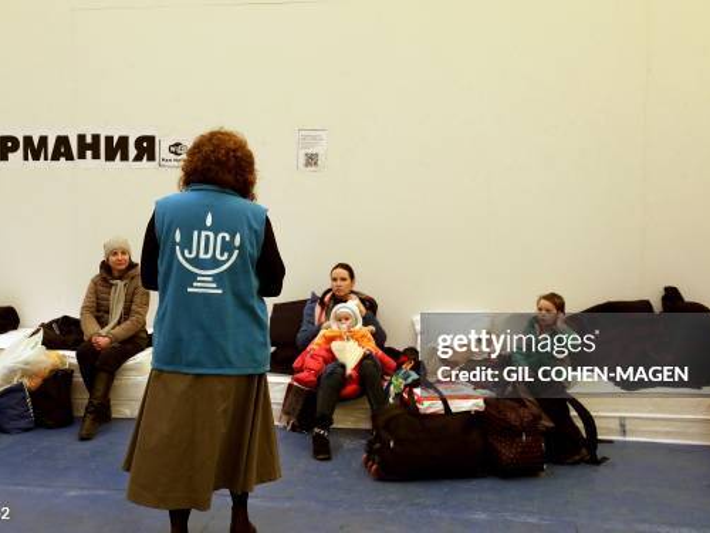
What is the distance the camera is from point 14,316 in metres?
5.36

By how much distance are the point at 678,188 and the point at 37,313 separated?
4.56 meters

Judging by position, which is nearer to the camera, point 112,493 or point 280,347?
point 112,493

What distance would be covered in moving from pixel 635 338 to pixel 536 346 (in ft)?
2.65

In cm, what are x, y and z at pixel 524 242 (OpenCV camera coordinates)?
(114, -16, 508)

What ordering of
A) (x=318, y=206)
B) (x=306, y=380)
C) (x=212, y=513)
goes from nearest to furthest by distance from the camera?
(x=212, y=513)
(x=306, y=380)
(x=318, y=206)

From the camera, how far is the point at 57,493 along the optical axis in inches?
132

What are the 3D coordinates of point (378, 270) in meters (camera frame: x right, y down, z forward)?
(0.16, 0.03, 5.20)

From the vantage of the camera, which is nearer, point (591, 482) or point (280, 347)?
point (591, 482)

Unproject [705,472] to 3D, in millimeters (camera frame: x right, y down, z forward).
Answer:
(1752, 1031, 3786)

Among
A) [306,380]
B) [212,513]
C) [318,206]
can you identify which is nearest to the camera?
[212,513]

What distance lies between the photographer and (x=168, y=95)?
526cm

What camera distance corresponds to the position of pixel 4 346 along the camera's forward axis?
479cm

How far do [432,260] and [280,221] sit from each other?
3.59 ft

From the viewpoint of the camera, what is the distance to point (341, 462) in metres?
3.86

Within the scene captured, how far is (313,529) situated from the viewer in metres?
3.03

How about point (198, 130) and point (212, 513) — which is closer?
point (212, 513)

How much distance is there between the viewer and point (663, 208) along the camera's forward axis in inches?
195

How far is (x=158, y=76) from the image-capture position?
525 centimetres

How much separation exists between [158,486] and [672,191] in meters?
3.88

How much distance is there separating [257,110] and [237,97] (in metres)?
0.17

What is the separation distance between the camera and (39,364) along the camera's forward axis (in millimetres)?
4383

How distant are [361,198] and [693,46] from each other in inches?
92.7
